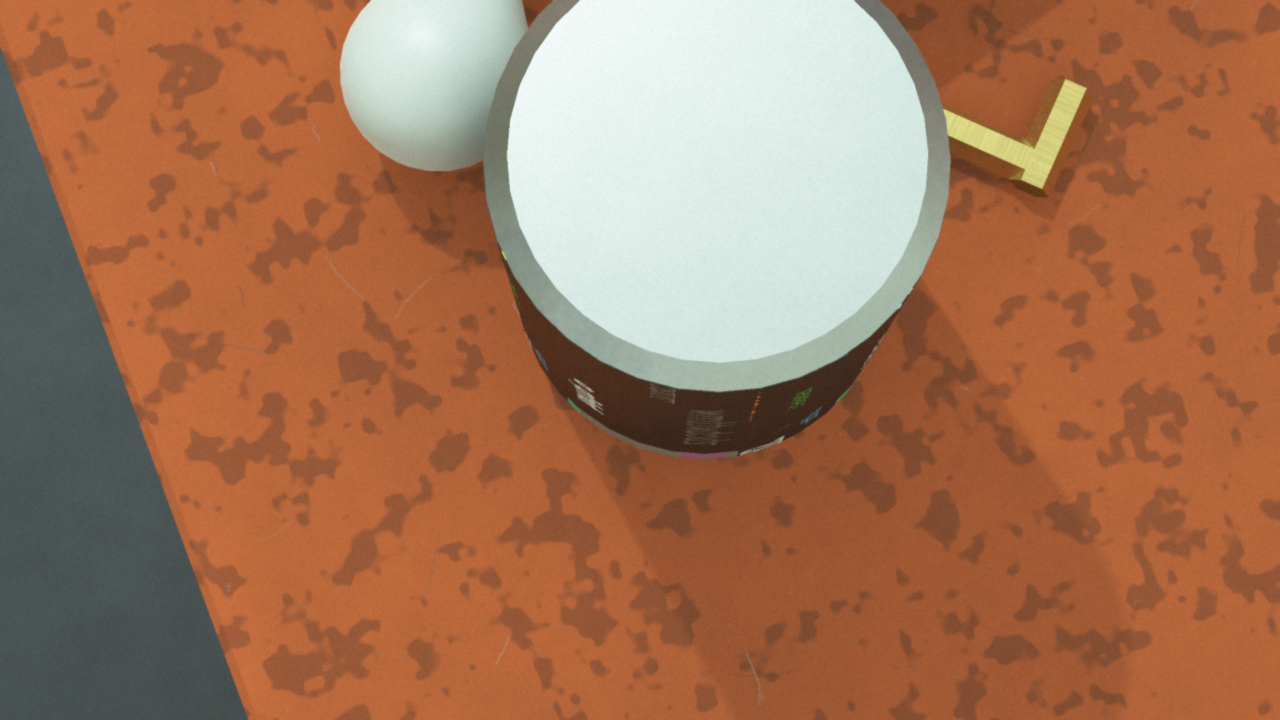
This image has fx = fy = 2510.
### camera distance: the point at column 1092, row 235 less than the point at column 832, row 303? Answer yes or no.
No

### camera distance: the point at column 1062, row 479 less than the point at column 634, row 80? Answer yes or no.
No

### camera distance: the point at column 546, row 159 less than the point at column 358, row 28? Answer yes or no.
Yes

